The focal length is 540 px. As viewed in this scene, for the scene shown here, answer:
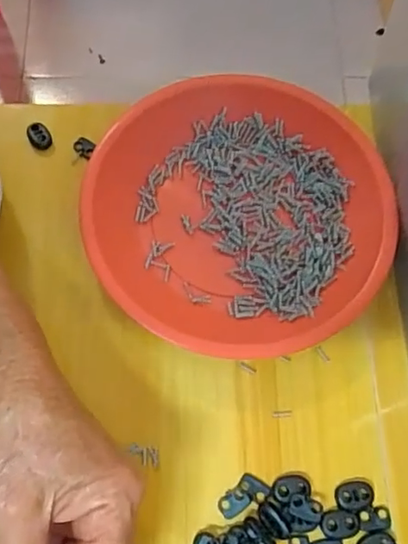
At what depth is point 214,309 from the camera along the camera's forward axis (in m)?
0.347

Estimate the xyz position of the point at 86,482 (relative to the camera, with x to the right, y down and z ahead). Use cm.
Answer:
(-5.2, 9.4, 23.6)

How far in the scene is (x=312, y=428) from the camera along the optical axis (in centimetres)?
33.2

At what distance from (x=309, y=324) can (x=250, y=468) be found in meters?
0.091

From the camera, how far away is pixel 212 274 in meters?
0.357

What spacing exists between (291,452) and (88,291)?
0.517 ft

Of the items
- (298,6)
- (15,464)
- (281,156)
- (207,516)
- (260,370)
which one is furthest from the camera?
(298,6)

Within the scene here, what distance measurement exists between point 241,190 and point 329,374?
0.440 ft

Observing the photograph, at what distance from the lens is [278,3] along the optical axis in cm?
111.9

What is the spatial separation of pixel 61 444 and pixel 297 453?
0.151m

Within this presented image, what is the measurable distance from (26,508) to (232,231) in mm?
213

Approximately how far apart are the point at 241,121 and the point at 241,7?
85.3 centimetres

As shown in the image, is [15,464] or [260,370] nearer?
[15,464]

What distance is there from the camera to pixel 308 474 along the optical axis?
0.321m

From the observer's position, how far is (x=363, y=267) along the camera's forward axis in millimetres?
349

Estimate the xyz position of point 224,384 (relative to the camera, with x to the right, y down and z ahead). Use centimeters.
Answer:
(1.2, 7.0, 33.6)

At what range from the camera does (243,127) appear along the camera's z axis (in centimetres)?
38.8

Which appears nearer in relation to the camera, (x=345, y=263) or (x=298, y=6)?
(x=345, y=263)

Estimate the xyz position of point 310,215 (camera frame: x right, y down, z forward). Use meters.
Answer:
(0.070, -0.037, 0.374)

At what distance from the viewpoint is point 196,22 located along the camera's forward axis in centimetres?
111.2

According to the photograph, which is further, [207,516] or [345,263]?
[345,263]

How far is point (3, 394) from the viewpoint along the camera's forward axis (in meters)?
0.247

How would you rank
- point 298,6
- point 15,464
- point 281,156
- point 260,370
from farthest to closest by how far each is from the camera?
point 298,6
point 281,156
point 260,370
point 15,464
